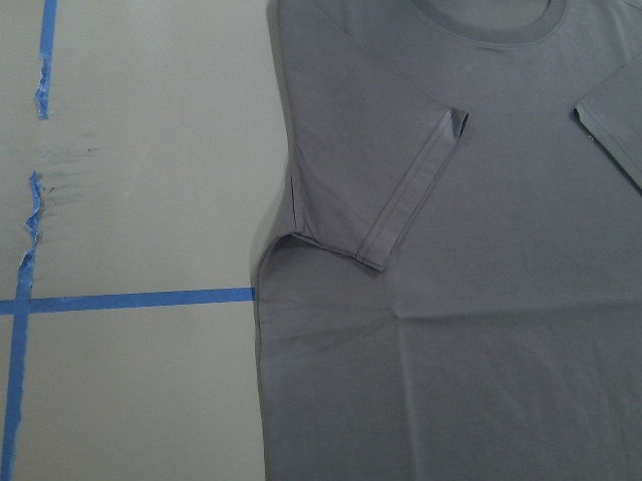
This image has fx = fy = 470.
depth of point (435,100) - 42.3 cm.
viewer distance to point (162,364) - 32.4 cm.
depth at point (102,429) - 30.7 cm.
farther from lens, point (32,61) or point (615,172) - Point (615,172).
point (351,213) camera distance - 37.7 cm.
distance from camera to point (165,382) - 32.1 cm.
